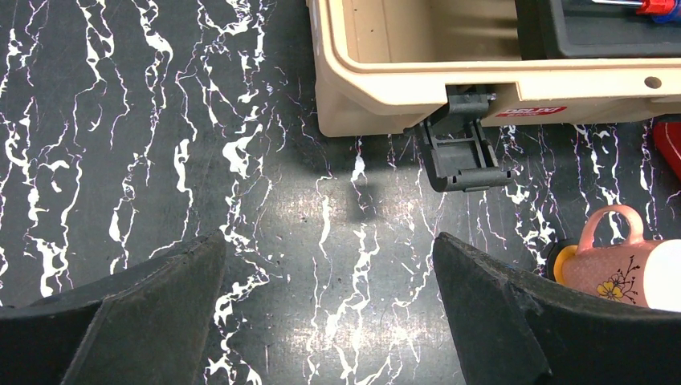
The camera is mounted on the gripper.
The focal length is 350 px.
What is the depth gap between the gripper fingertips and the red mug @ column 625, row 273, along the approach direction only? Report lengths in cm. Roughly 6.1 cm.
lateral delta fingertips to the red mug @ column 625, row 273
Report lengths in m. About 0.262 m to the right.
